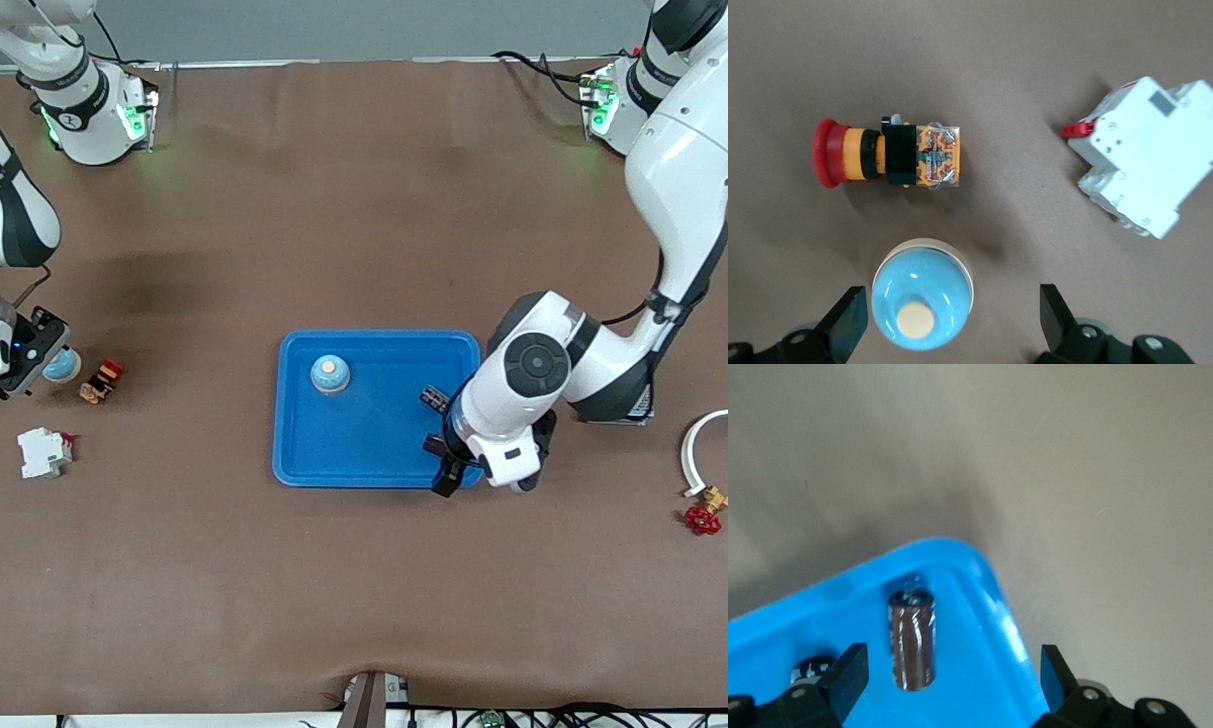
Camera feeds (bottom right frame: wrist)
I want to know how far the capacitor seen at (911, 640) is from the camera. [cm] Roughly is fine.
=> It's roughly 17 cm from the lens.
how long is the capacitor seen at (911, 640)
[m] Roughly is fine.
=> Looks like 0.06 m.
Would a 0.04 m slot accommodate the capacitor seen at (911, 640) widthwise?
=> yes
